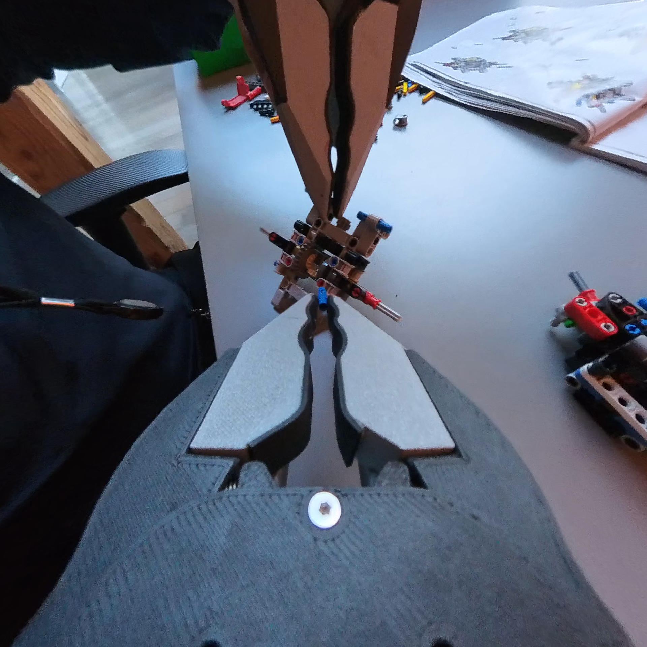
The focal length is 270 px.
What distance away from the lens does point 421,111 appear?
301 millimetres

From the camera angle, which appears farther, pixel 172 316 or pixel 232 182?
pixel 232 182

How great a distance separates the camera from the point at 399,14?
13.6cm

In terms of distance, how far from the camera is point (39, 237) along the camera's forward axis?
21.5 cm

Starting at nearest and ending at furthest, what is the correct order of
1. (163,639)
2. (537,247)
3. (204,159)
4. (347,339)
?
(163,639) < (347,339) < (537,247) < (204,159)

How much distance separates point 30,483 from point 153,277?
0.209m

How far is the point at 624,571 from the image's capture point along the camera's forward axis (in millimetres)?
111

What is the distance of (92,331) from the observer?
0.205 meters

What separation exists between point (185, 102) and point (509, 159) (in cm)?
48.5

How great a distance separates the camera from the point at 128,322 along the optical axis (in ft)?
0.756

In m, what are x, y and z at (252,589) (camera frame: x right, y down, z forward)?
(-0.011, 0.040, 0.041)

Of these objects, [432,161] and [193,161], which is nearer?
[432,161]

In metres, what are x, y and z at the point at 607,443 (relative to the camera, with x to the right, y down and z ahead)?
(0.138, 0.058, 0.132)

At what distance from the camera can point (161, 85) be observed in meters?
2.436

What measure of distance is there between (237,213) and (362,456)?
26.9 centimetres

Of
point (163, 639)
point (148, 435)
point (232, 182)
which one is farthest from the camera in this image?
point (232, 182)

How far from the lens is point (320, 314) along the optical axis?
132 mm

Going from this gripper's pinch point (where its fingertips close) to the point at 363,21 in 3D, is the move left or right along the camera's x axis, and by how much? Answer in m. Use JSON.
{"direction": "right", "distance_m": 0.020}

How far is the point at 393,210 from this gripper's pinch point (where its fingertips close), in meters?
0.133

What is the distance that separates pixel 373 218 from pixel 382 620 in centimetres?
16.3

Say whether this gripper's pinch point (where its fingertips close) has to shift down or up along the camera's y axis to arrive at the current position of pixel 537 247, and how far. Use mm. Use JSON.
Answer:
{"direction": "up", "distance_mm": 39}

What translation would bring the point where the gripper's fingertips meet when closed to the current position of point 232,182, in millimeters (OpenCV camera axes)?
(-102, -144, 151)

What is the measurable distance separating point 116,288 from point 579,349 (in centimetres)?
34.6

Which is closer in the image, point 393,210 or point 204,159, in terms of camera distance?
point 393,210

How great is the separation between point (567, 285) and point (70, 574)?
246mm

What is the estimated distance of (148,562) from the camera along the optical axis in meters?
0.043

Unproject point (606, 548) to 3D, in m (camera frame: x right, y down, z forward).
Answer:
(0.120, 0.095, 0.115)
